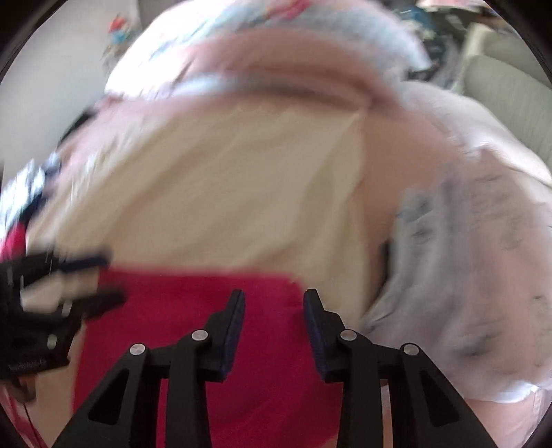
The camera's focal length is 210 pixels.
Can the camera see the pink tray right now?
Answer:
Nope
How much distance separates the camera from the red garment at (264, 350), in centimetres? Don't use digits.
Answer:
Twelve centimetres
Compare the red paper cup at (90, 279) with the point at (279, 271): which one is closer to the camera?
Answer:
No red paper cup visible
